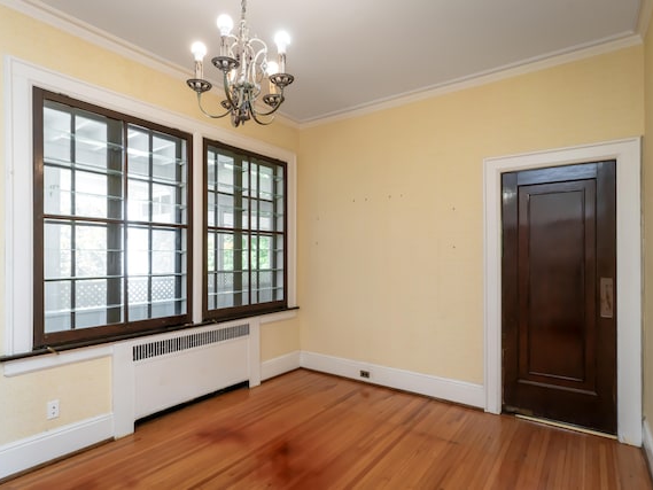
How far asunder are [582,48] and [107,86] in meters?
3.58

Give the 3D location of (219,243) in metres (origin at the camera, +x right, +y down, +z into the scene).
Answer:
(-1.04, -0.01, 3.69)

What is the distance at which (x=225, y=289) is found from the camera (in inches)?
147

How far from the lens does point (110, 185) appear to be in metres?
2.86

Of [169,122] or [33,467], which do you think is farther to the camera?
[169,122]

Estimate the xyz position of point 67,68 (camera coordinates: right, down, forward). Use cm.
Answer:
(-178, -121, 257)

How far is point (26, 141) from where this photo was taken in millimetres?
2376

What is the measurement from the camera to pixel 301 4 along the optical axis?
7.85ft

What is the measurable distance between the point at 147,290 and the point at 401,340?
2401 millimetres

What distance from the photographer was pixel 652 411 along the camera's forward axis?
8.17 ft

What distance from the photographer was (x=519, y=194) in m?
3.24

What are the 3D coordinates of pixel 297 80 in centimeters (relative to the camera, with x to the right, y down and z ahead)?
(-27, -150, 348)

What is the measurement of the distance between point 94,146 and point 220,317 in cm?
181

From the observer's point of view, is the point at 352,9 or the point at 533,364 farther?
the point at 533,364

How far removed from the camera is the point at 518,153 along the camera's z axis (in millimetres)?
3212

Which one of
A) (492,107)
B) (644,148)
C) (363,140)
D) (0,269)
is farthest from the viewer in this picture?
(363,140)

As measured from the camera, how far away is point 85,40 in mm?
2660

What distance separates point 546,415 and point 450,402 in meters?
0.75

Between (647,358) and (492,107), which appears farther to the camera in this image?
(492,107)

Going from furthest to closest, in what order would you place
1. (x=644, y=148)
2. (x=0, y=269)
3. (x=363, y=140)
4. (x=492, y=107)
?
(x=363, y=140), (x=492, y=107), (x=644, y=148), (x=0, y=269)

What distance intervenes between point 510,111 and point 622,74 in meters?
0.76

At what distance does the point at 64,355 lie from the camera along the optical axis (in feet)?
8.25

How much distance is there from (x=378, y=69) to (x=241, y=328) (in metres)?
2.76
